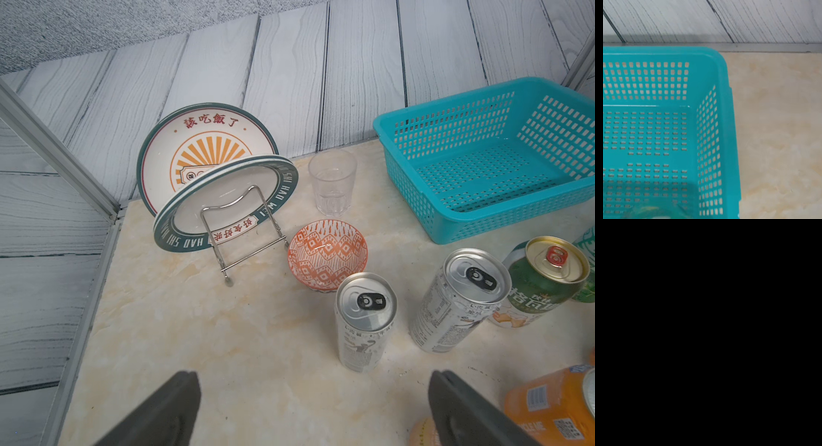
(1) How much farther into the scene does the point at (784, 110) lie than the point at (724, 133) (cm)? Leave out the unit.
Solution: 15.8
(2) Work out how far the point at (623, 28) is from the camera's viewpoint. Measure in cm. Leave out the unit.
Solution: 40.7
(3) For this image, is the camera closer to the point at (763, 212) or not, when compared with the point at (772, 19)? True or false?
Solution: true
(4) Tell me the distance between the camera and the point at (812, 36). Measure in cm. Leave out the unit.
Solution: 47.5
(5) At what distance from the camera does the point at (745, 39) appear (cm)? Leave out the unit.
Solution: 45.8
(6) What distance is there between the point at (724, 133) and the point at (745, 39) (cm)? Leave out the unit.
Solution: 23.9
